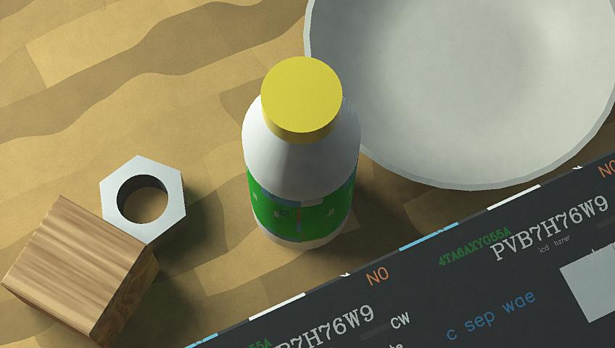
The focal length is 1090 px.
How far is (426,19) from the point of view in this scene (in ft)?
1.830

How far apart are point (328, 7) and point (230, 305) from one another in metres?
0.153

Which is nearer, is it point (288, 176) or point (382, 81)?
point (288, 176)

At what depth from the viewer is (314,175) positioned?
0.424m

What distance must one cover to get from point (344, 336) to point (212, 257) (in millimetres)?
306

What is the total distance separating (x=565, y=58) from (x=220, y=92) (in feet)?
0.570

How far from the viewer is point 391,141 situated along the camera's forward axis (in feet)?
1.728

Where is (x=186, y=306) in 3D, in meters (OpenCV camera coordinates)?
(-0.058, 0.063, 0.516)

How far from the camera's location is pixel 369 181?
1.757 feet

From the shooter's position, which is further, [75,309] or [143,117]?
[143,117]

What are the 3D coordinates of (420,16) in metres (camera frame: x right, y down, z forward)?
(0.058, -0.081, 0.558)

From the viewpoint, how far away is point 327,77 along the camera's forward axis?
1.308 ft

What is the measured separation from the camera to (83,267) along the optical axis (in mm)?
474

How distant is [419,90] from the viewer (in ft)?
1.791

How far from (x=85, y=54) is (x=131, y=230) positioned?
0.345ft

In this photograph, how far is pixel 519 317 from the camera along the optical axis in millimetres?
224
